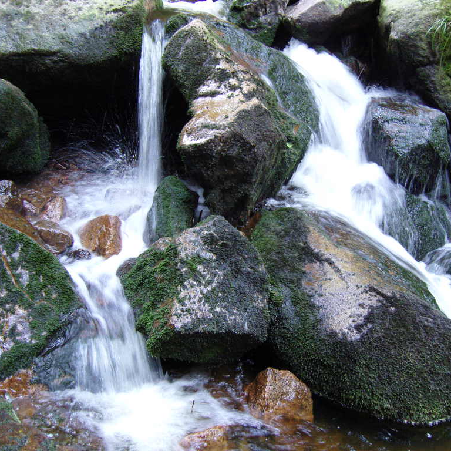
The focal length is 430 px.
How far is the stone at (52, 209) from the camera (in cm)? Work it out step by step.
Edge pixels: (57, 195), (50, 221)
Actual span: about 29.3 cm
Span in the image = sqrt((57 - 50)^2 + (221 - 195)^2) = 27 px
Depth = focal length * actual span / span in the image = 430 * 29.3 / 27 = 466.6 cm
